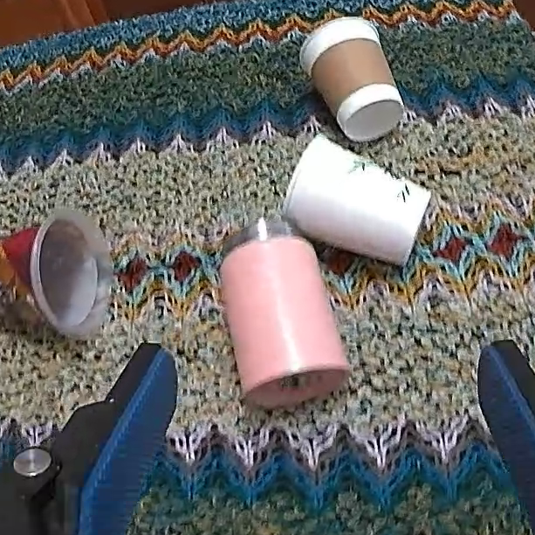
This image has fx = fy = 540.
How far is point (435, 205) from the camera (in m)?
0.40
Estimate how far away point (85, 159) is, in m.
0.46
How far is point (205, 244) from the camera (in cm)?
39.7
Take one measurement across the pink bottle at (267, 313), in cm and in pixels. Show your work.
Physical size ~ 6.2 cm
Edges: (228, 325), (328, 296)
Apparent size = sqrt((328 - 228)**2 + (325 - 296)**2) = 104 px
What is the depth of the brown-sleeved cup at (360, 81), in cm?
44.5
